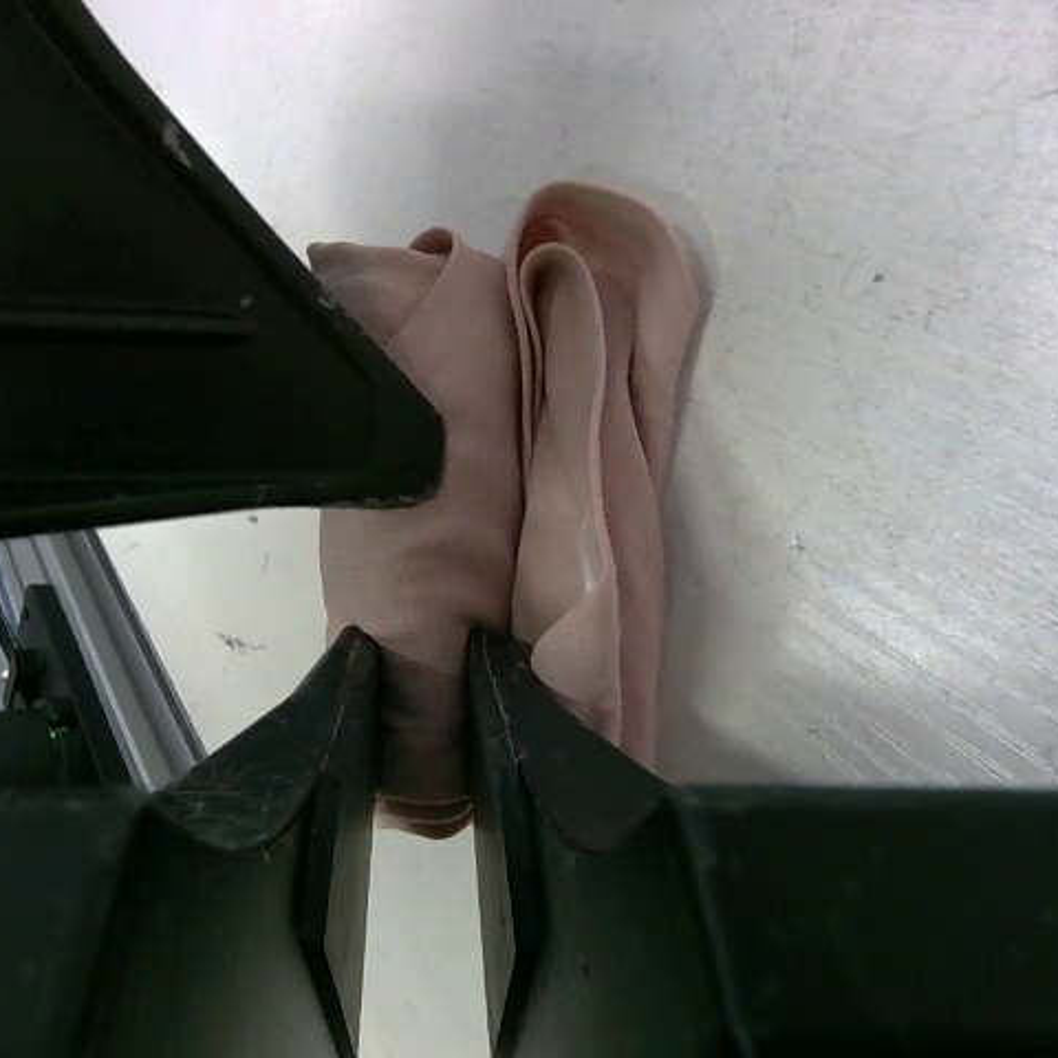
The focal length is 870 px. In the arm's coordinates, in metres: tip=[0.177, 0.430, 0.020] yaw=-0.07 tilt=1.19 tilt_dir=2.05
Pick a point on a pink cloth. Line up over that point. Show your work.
Pink cloth: pixel (545, 351)
Spot straight below the gripper: (497, 630)
Error right in the image ~ 0.024 m
Error up in the image ~ 0.046 m
Image right, in the arm's axes = (cos(yaw), sin(yaw)) = (cos(-0.07), sin(-0.07)) = (0.998, -0.070)
Image up, in the arm's axes = (-sin(yaw), cos(yaw)) = (0.070, 0.998)
Move = error right * image right + error up * image up = 0.024 * (0.998, -0.070) + 0.046 * (0.070, 0.998) = (0.027, 0.044) m
Target = tip + move = (0.177, 0.430) + (0.027, 0.044) = (0.204, 0.474) m
Length of the move = sqrt(0.027**2 + 0.044**2) = 0.052 m
Already lined up (within 0.02 m)? 0.052 >= 0.02, so no
